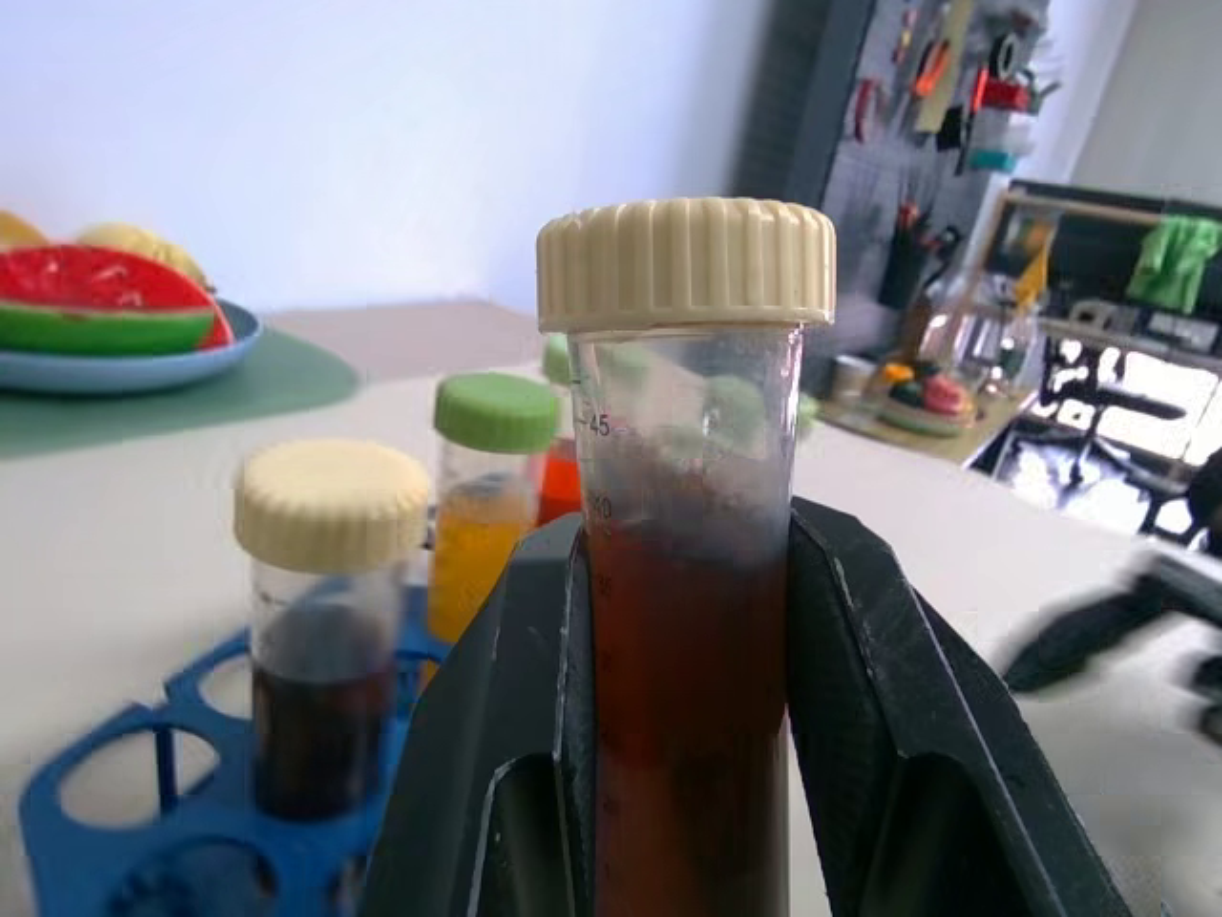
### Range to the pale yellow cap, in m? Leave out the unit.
0.072

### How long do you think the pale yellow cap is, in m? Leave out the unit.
0.032

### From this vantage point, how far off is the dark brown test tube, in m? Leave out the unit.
0.083

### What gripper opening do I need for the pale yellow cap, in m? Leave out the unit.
0.012

